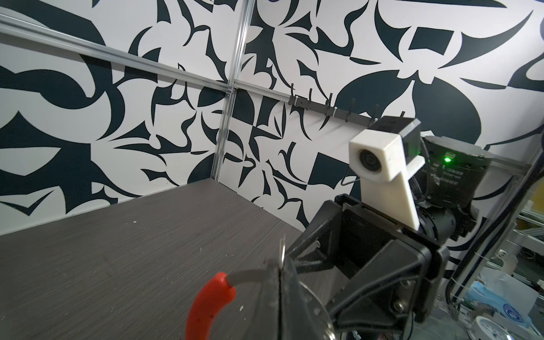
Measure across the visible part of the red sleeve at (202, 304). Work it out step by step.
Physical span ≈ 1.6 cm
Endpoints: (194, 299), (217, 314)
Span in the image = √((217 − 194)² + (314 − 299)²) = 27 px
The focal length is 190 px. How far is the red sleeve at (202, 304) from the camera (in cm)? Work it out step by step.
Depth = focal length × physical span ÷ span in the image = 190 × 1.6 ÷ 27 = 11.3 cm
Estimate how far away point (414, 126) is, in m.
0.137
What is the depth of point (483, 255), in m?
0.549
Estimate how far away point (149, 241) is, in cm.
50.9
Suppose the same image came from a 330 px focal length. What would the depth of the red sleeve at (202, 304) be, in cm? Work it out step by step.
Depth = focal length × physical span ÷ span in the image = 330 × 1.6 ÷ 27 = 19.6 cm
